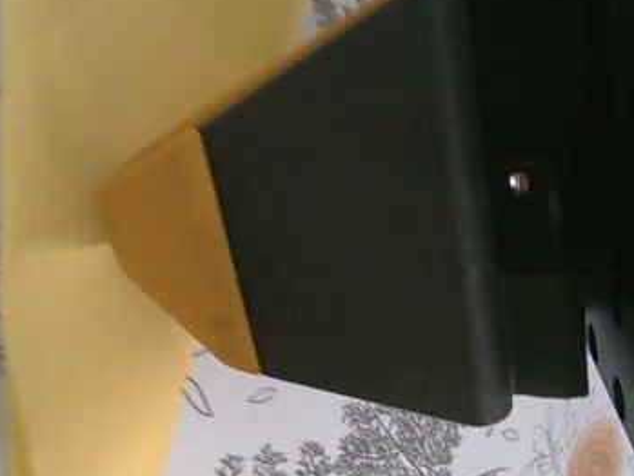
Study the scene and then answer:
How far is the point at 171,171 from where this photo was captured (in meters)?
0.094

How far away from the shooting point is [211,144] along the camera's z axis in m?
0.091

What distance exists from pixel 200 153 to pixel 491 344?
0.045 meters

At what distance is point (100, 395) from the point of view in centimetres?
13.0

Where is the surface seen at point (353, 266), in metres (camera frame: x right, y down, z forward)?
(0.005, 0.004, 0.093)

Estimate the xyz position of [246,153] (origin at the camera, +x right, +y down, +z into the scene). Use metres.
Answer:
(-0.009, -0.011, 0.091)

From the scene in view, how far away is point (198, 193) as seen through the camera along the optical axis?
9.3 cm

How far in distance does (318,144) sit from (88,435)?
0.075 meters

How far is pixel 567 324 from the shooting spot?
9.8cm

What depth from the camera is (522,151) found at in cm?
9.1

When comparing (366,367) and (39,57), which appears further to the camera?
(39,57)

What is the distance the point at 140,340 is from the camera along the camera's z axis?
13.6 cm

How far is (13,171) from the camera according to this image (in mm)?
120

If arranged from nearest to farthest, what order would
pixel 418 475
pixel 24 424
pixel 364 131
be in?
1. pixel 364 131
2. pixel 24 424
3. pixel 418 475

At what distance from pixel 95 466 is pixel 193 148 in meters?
0.070

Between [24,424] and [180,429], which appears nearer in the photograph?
[24,424]

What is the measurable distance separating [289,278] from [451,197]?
0.024 m

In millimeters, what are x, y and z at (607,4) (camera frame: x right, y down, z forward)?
(32, -26, 81)

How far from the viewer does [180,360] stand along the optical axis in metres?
0.142

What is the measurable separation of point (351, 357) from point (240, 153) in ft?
0.103

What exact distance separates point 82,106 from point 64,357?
4.5 centimetres

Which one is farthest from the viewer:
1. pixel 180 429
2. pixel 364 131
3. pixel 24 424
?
pixel 180 429

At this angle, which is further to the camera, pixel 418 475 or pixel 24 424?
pixel 418 475
